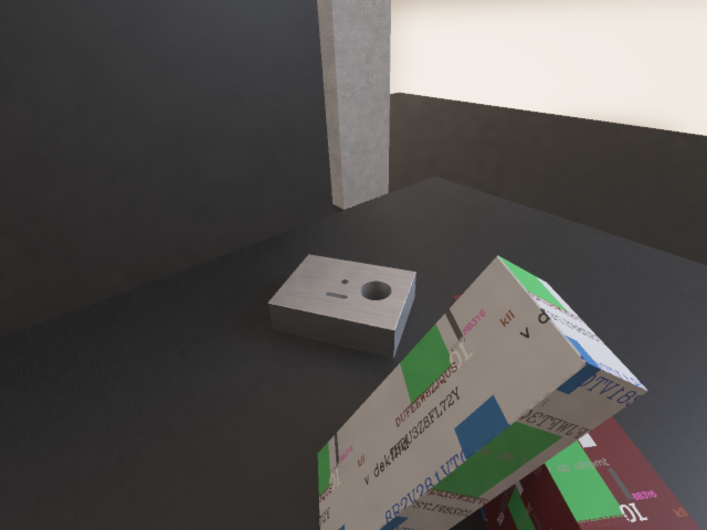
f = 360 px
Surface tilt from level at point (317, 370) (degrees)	0 degrees
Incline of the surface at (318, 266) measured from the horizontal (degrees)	0 degrees
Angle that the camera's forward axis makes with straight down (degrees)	56 degrees
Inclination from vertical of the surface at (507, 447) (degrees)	0 degrees
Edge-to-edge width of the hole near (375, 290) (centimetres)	3 centimeters
